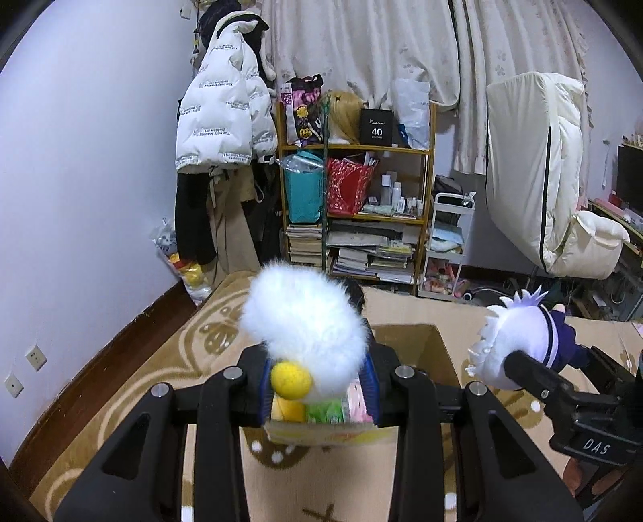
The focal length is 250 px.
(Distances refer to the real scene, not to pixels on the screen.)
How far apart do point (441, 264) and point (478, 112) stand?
2.782 feet

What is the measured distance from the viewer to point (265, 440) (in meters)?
0.285

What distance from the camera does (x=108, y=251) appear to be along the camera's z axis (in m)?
0.808

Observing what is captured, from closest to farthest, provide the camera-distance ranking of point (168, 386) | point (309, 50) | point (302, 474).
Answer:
point (168, 386)
point (302, 474)
point (309, 50)

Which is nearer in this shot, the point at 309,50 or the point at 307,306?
the point at 307,306

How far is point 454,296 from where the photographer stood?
121.8 centimetres

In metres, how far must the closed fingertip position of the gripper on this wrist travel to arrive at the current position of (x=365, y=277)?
1.145

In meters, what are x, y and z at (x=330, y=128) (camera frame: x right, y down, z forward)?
(0.055, -0.605, 1.010)

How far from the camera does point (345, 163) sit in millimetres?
1018

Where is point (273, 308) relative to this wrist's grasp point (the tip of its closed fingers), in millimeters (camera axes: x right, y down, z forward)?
(-17, -17, -37)

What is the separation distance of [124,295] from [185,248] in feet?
1.309

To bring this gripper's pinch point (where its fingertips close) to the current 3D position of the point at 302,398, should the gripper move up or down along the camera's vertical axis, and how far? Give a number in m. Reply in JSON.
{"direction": "down", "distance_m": 0.019}

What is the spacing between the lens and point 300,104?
0.901 metres

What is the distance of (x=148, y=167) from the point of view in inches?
36.70

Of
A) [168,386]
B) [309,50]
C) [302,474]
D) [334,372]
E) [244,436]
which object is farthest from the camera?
[309,50]

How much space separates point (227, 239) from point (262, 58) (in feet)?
3.144

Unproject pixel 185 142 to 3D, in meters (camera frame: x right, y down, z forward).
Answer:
(-0.462, -0.419, 0.706)

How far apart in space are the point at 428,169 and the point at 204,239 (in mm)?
1052

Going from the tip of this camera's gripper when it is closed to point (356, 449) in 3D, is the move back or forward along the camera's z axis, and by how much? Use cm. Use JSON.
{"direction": "forward", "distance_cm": 14.5}

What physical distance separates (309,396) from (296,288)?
0.043 m

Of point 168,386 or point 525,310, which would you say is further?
point 525,310

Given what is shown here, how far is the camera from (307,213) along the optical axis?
1.130 metres

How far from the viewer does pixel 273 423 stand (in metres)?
0.224

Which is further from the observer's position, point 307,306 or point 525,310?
point 525,310

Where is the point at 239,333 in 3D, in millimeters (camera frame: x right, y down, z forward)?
(-159, 145, 473)

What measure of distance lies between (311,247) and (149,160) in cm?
93.4

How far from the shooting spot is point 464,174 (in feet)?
3.672
